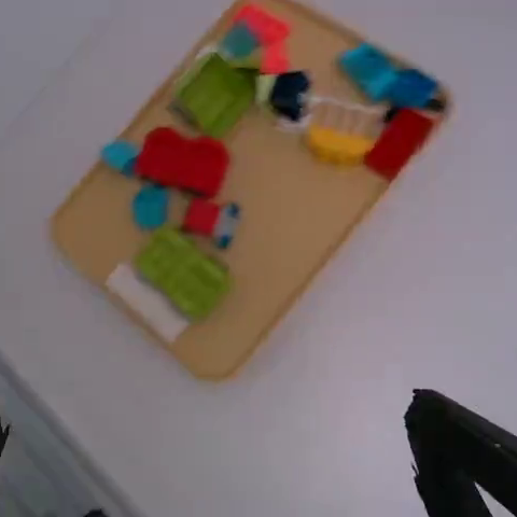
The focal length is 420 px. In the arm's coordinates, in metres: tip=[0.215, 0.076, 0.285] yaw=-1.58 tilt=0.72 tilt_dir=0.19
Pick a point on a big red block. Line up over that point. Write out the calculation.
Big red block: pixel (182, 163)
Where the gripper would land: (262, 377)
Offset right in the picture ≈ -0.073 m
Offset up in the picture ≈ 0.214 m
Picture right, in the arm's axes = (cos(yaw), sin(yaw)) = (cos(-1.58), sin(-1.58)) = (-0.009, -1.000)
Picture up, in the arm's axes = (-sin(yaw), cos(yaw)) = (1.000, -0.009)
Move = offset right · picture right + offset up · picture up = -0.073 · (-0.009, -1.000) + 0.214 · (1.000, -0.009) = (0.215, 0.071) m
New position = tip + move = (0.215, 0.076) + (0.215, 0.071) = (0.430, 0.147) m
Distance to move = √(0.215² + 0.071²) = 0.226 m
Lined up before the move (within 0.02 m)? 0.226 ≥ 0.02, so no
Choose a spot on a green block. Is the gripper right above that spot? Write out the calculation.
Green block: pixel (182, 270)
Where the gripper would land: (262, 377)
Offset right in the picture ≈ -0.074 m
Offset up in the picture ≈ 0.102 m
Picture right, in the arm's axes = (cos(yaw), sin(yaw)) = (cos(-1.58), sin(-1.58)) = (-0.009, -1.000)
Picture up, in the arm's axes = (-sin(yaw), cos(yaw)) = (1.000, -0.009)
Move = offset right · picture right + offset up · picture up = -0.074 · (-0.009, -1.000) + 0.102 · (1.000, -0.009) = (0.103, 0.073) m
New position = tip + move = (0.215, 0.076) + (0.103, 0.073) = (0.318, 0.149) m
Distance to move = √(0.103² + 0.073²) = 0.126 m
Lined up (within 0.02 m)? 0.126 ≥ 0.02, so no
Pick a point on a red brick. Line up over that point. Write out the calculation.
Red brick: pixel (399, 141)
Where the gripper would land: (262, 377)
Offset right in the picture ≈ 0.139 m
Offset up in the picture ≈ 0.219 m
Picture right, in the arm's axes = (cos(yaw), sin(yaw)) = (cos(-1.58), sin(-1.58)) = (-0.009, -1.000)
Picture up, in the arm's axes = (-sin(yaw), cos(yaw)) = (1.000, -0.009)
Move = offset right · picture right + offset up · picture up = 0.139 · (-0.009, -1.000) + 0.219 · (1.000, -0.009) = (0.218, -0.141) m
New position = tip + move = (0.215, 0.076) + (0.218, -0.141) = (0.433, -0.065) m
Distance to move = √(0.218² + (-0.141)²) = 0.260 m
Lined up before the move (within 0.02 m)? 0.260 ≥ 0.02, so no
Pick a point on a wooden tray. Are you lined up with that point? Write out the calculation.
Wooden tray: pixel (283, 238)
Where the gripper would land: (262, 377)
Offset right in the picture ≈ 0.026 m
Offset up in the picture ≈ 0.135 m
Picture right, in the arm's axes = (cos(yaw), sin(yaw)) = (cos(-1.58), sin(-1.58)) = (-0.009, -1.000)
Picture up, in the arm's axes = (-sin(yaw), cos(yaw)) = (1.000, -0.009)
Move = offset right · picture right + offset up · picture up = 0.026 · (-0.009, -1.000) + 0.135 · (1.000, -0.009) = (0.135, -0.027) m
New position = tip + move = (0.215, 0.076) + (0.135, -0.027) = (0.350, 0.049) m
Distance to move = √(0.135² + (-0.027)²) = 0.138 m
Lined up (within 0.02 m)? 0.138 ≥ 0.02, so no
